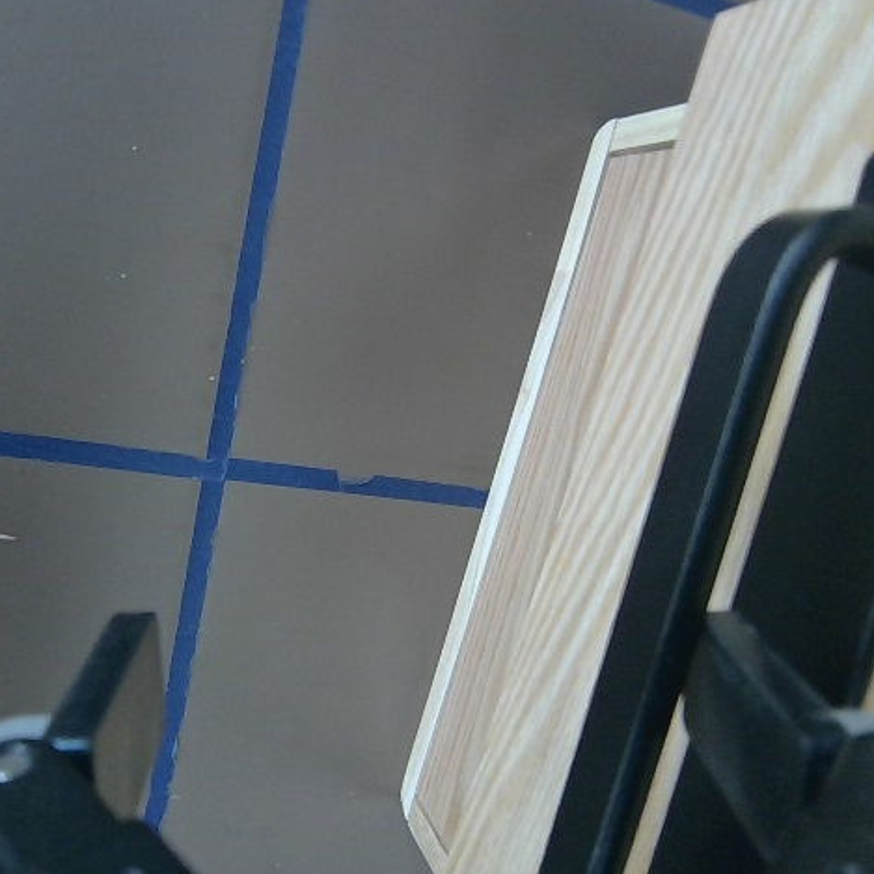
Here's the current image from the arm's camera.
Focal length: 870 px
Depth of the handle located at (716, 539) from the viewer?
approx. 13.2 cm
With respect to the gripper, is the handle located at (716, 539) located on the left or on the right?
right
Determine the vertical component, in the gripper camera image, of the handle located at (716, 539)'s offset from the gripper's pointing line.
up 2.7 cm
